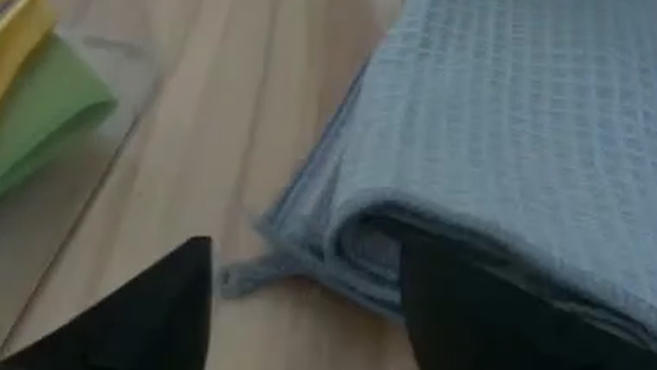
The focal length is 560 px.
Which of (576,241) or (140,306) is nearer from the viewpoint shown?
(140,306)

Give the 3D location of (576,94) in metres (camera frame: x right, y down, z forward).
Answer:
(0.084, -0.031, 0.201)

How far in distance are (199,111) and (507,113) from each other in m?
0.113

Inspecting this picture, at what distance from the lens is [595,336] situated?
0.072 m

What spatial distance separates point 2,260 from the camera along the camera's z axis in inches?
6.68

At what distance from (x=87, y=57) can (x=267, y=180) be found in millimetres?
108

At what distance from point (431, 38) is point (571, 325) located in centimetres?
16.2

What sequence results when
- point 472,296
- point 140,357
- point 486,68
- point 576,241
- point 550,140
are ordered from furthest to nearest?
point 486,68, point 550,140, point 576,241, point 472,296, point 140,357

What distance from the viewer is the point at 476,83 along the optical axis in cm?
20.4

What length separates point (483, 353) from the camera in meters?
0.078

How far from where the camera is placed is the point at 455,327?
0.279ft

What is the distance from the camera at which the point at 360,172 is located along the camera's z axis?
0.164 meters

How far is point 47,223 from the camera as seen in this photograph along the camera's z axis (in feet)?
0.589

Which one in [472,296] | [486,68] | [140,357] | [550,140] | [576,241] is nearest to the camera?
[140,357]

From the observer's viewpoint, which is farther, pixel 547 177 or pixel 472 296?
pixel 547 177

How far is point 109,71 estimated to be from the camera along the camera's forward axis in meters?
0.231

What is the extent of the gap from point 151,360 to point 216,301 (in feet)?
0.347

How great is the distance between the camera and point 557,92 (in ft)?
0.659

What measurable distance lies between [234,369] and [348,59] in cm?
14.2

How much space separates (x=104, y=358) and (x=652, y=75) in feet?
0.709

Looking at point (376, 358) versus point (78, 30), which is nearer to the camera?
point (376, 358)

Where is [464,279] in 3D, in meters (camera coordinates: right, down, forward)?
(0.020, 0.014, 0.087)

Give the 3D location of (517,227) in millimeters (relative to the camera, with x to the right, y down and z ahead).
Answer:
(50, 11, 157)
